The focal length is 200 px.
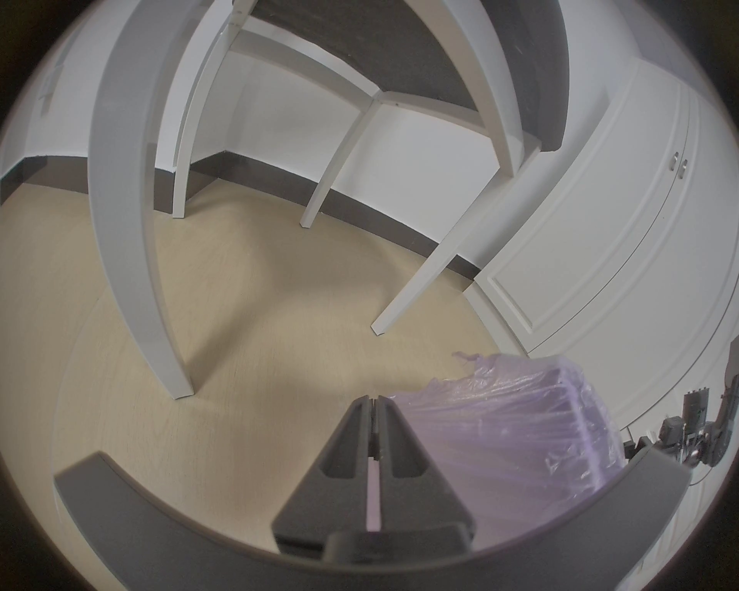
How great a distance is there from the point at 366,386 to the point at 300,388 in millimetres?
105

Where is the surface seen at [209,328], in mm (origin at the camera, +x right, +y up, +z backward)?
(-211, -42, -221)

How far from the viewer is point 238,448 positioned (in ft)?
0.498

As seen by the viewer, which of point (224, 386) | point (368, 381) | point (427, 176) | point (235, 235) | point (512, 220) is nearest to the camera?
point (224, 386)

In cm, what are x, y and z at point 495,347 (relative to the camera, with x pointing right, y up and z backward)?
(48.9, -19.5, -67.5)

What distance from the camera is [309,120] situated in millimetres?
451

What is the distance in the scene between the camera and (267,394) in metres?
0.210

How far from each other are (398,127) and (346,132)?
0.170 metres

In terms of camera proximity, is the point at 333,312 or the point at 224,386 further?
the point at 333,312

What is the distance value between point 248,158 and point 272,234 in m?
0.313

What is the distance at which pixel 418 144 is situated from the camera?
57.1 centimetres

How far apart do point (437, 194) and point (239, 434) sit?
2.952 feet

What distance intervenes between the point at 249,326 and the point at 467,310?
30.45 inches

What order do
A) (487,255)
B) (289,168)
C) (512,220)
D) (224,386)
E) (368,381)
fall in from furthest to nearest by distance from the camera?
1. (487,255)
2. (512,220)
3. (289,168)
4. (368,381)
5. (224,386)

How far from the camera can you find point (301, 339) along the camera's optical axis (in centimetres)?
29.2

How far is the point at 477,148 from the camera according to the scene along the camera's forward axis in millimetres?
602

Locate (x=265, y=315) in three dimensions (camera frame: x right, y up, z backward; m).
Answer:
(-0.158, -0.029, -0.285)

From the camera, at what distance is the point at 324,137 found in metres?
0.500

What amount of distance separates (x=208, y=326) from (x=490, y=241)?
1.219m

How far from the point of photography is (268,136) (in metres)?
0.451

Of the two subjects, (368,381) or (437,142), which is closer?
(368,381)

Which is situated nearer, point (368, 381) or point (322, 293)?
point (368, 381)

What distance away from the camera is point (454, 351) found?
0.501m
